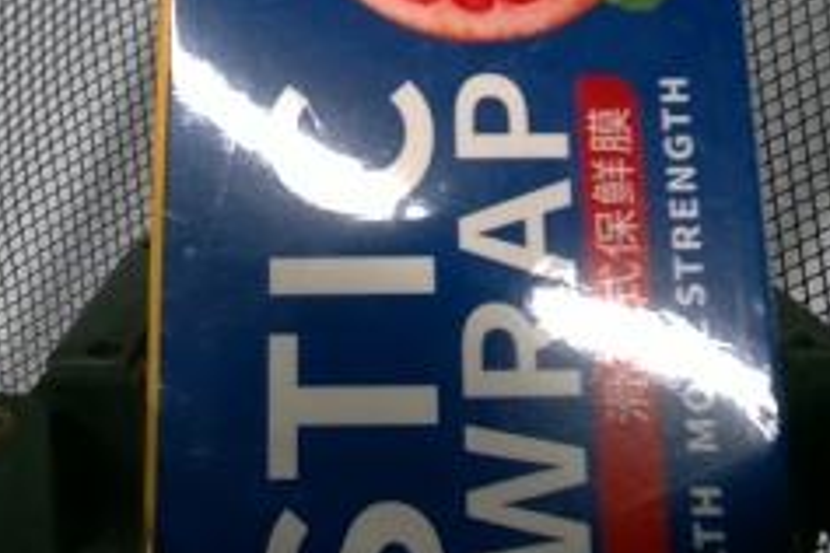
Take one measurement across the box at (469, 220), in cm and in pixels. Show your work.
True size ~ 5.6 cm
Edges: (152, 220), (761, 220)
Size in the image = 761 - 152 = 609 px
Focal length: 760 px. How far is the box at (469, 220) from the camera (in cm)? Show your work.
Distance from the camera = focal length * true size / size in the image = 760 * 5.6 / 609 = 7.0 cm
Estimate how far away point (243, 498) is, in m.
0.067
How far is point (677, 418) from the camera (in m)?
0.067
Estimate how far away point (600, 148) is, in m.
0.071
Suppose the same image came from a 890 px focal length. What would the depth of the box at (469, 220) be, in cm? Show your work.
Distance from the camera = focal length * true size / size in the image = 890 * 5.6 / 609 = 8.2 cm
